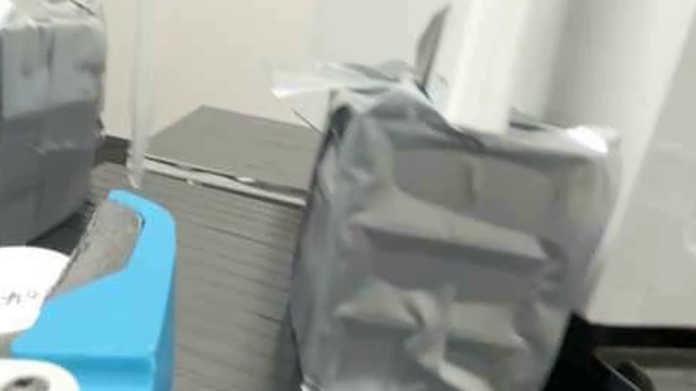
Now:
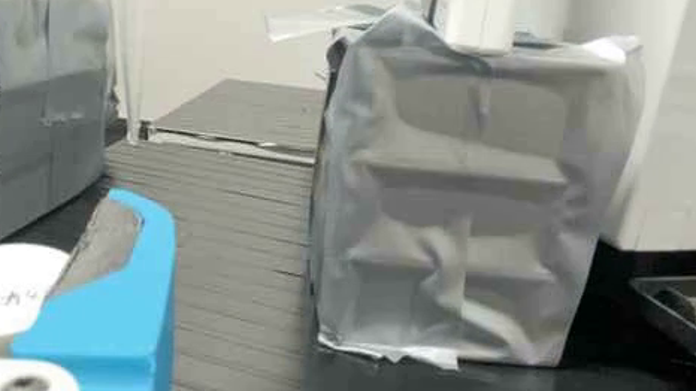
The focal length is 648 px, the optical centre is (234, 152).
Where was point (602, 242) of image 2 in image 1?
[574, 316]
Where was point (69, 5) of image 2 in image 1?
[73, 37]
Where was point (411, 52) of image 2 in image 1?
[413, 127]
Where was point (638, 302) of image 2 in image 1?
[602, 373]
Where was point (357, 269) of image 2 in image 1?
[345, 325]
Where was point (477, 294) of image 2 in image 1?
[455, 357]
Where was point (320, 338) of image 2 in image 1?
[303, 389]
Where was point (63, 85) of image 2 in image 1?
[60, 115]
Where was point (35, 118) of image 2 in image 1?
[31, 147]
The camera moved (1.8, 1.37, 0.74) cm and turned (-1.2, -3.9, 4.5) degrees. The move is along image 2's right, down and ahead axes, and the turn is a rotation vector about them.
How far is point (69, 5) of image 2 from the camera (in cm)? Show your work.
In image 1: (73, 37)
Lens distortion: small
Corrected for the turn = (73, 37) rotated by (1.2, 3.9, -4.5) degrees = (110, 36)
Disparity in x = 110 - 69 = 41 px
Pixels from centre = 110 - 234 = -124 px
Depth = (focal length * move right - pixels from centre * move ahead) / disparity = (648 * 1.8 - (-124) * 0.74) / 41 = (1166.4 - (-91.76)) / 41 = 1258.16 / 41 = 30.7 cm
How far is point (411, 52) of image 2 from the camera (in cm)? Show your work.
In image 1: (413, 127)
Lens distortion: small
Corrected for the turn = (413, 127) rotated by (1.2, 3.9, -4.5) degrees = (459, 97)
Disparity in x = 459 - 411 = 48 px
Pixels from centre = 459 - 234 = 225 px
Depth = (focal length * move right - pixels from centre * move ahead) / disparity = (648 * 1.8 - 225 * 0.74) / 48 = (1166.4 - 166.5) / 48 = 999.9 / 48 = 20.8 cm
